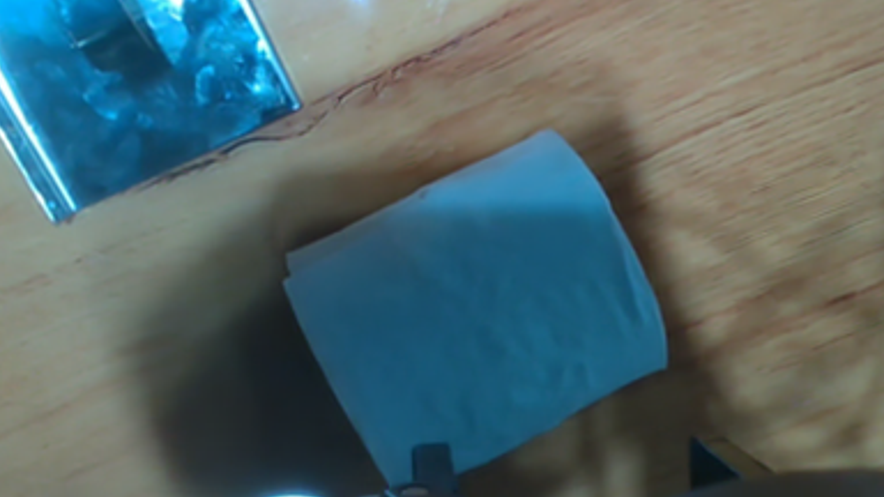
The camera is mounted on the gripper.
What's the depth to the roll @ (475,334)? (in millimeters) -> About 336 mm.
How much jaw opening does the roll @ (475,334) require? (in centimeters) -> 10.7 cm, roughly.
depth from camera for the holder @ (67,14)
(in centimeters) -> Maybe 37.5 cm.
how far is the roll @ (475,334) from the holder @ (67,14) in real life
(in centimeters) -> About 18.6 cm apart.
